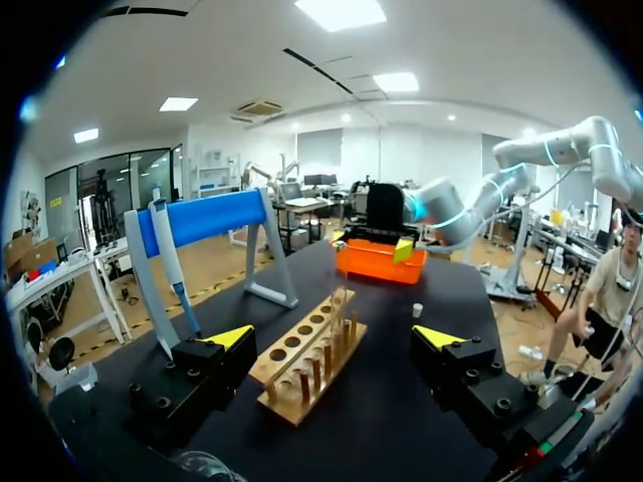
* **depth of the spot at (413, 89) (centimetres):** 243
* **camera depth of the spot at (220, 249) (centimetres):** 312
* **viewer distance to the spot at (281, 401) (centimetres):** 23
